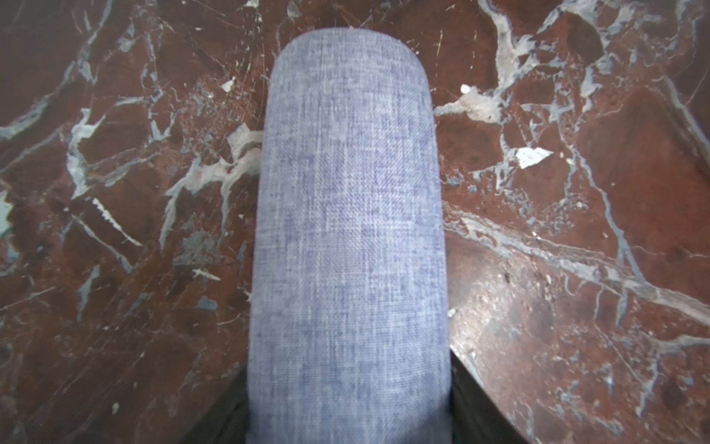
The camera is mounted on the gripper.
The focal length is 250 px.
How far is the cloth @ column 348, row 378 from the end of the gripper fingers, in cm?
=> 3
